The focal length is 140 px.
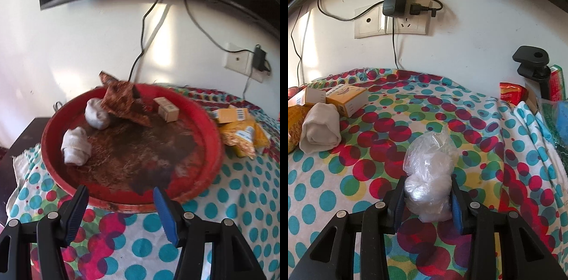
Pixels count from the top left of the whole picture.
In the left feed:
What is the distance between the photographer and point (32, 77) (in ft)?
1.391

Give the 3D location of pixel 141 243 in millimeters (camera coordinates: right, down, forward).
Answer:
(6, 120, 135)

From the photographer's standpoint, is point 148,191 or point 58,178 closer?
point 58,178

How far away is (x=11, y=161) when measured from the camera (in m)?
0.362

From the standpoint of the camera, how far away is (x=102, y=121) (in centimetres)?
25.1

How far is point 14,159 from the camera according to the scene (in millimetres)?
368

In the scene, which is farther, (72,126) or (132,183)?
(72,126)

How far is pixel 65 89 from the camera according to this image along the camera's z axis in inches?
18.39

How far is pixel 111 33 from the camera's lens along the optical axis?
1.056ft

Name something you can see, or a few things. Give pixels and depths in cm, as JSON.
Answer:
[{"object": "small box", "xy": [168, 109], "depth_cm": 28.7}, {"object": "brown snack packet", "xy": [123, 100], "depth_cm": 23.2}, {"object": "round red tray", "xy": [213, 137], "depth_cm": 23.9}]

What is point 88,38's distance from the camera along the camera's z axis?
334mm

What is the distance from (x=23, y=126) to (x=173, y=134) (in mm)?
829

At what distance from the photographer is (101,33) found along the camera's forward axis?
12.68 inches

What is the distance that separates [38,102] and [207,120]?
65.1 cm

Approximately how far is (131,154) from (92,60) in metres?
0.347

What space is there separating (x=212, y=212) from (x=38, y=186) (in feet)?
0.874

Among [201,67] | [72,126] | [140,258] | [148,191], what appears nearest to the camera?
[140,258]

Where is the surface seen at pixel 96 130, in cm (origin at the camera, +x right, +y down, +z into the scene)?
(-8.7, -2.0, 27.3)
